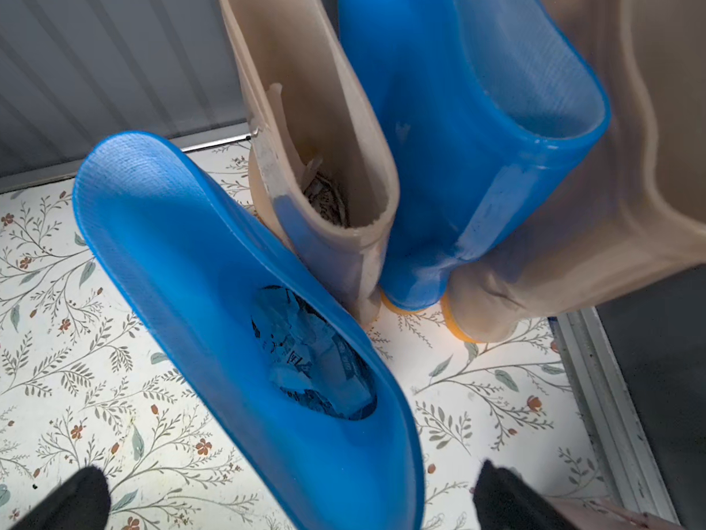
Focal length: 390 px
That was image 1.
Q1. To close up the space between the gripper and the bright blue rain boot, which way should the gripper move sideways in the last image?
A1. Right

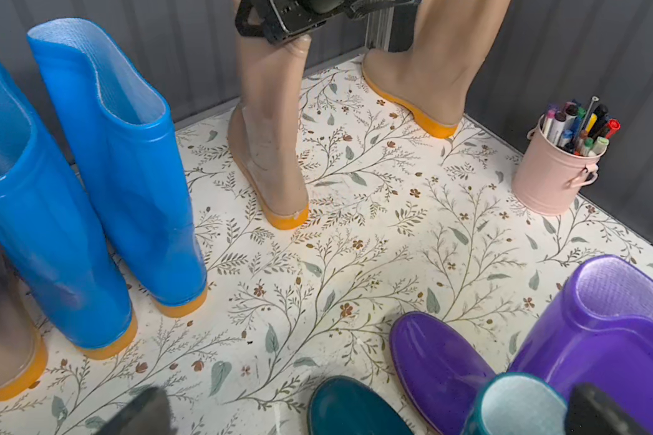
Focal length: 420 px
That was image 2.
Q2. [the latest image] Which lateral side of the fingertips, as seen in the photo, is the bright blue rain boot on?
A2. Left

